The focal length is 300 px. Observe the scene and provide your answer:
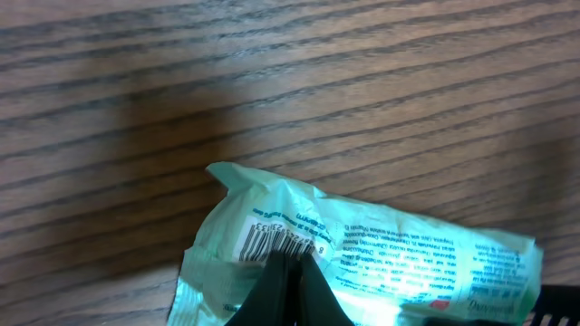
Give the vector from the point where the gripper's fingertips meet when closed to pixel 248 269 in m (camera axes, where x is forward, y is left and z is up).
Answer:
(-0.004, 0.012, 0.001)

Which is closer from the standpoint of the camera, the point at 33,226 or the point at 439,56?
the point at 33,226

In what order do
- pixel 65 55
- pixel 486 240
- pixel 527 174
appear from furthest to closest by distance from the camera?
pixel 527 174 → pixel 486 240 → pixel 65 55

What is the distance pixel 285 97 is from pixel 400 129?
1.87 inches

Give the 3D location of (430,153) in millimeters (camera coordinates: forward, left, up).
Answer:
(120, -57, 4)

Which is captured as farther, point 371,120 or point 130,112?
point 371,120

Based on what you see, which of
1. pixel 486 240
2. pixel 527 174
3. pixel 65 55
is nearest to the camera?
pixel 65 55

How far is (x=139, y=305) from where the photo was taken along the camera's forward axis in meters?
0.097

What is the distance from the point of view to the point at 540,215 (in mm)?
147

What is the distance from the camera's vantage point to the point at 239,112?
0.311ft

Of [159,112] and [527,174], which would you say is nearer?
[159,112]

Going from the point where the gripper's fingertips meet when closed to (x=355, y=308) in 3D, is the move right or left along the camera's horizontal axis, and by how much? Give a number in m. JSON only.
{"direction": "right", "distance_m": 0.023}

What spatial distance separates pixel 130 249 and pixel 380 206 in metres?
0.086

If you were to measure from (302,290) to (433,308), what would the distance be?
5.8 centimetres

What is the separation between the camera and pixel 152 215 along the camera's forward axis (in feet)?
0.304

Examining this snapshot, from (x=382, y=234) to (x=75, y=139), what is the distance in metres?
0.099

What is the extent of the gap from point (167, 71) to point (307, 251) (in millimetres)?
69

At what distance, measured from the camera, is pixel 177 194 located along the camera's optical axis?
0.308 feet

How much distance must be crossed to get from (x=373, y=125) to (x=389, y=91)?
14 mm

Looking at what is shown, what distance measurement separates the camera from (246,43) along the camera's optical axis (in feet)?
0.299

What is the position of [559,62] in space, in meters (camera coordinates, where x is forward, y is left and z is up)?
(0.131, -0.121, 0.046)

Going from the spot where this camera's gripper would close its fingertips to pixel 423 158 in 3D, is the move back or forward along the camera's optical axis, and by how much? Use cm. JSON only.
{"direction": "forward", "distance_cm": 2.4}

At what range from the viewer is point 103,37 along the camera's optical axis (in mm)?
80

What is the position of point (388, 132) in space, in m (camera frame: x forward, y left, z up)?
(0.112, -0.037, 0.012)

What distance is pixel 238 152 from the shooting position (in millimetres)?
97

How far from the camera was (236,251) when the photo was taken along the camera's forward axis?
9.1 centimetres

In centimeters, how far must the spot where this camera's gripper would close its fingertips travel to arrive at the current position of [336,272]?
1.6
